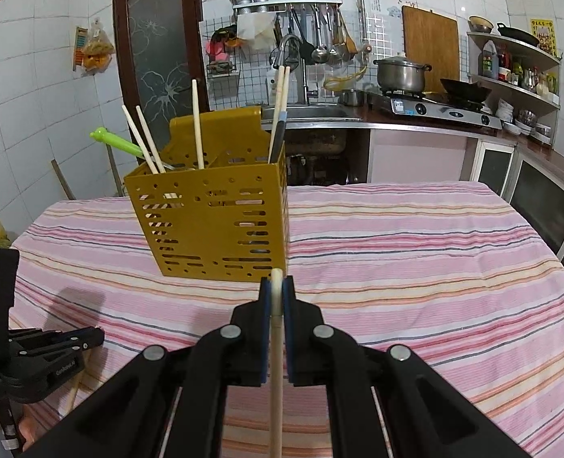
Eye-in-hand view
Input: Give me the range from the camera to the point at [336, 95]. Answer in feet.
Output: 4.1 ft
Input: What is the true 3D distance from the point at [209, 85] to the point at [391, 222] (feet)?
Output: 4.6 ft
Input: ok so the point at [209, 85] and the point at [151, 229], which one is further away from the camera in this shot
Output: the point at [209, 85]
